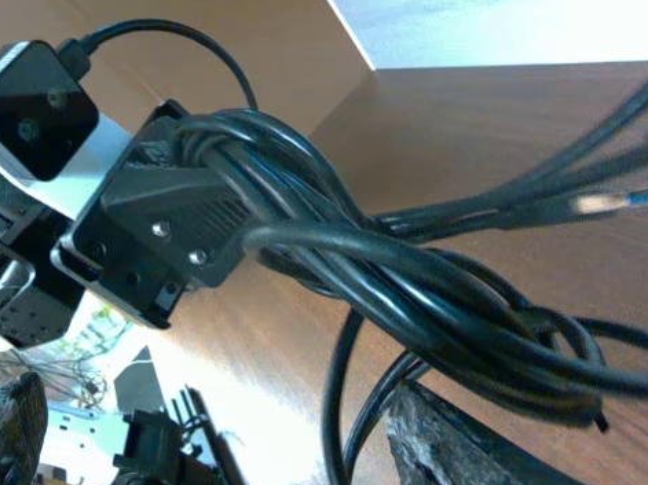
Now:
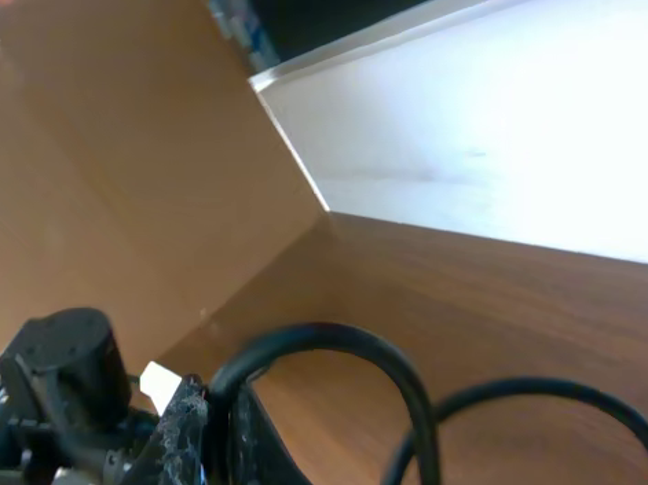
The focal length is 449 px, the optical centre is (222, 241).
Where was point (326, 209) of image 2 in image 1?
[372, 68]
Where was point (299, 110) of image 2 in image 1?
out of view
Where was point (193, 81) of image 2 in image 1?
out of view
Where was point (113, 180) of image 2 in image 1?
[134, 58]
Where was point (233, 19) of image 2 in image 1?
out of view
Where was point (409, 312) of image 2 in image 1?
[475, 159]
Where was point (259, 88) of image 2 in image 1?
out of view
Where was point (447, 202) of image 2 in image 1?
[522, 25]
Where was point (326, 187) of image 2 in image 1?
[371, 38]
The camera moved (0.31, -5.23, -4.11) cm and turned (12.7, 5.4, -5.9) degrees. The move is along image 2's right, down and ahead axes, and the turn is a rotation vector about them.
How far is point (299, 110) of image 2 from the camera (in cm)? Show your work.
Same point in image 1: out of view, so can't triangulate
Depth by eye ≈ 97.0 cm
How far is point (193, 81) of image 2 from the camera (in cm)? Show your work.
Same point in image 1: out of view, so can't triangulate
Depth by eye ≈ 99.1 cm
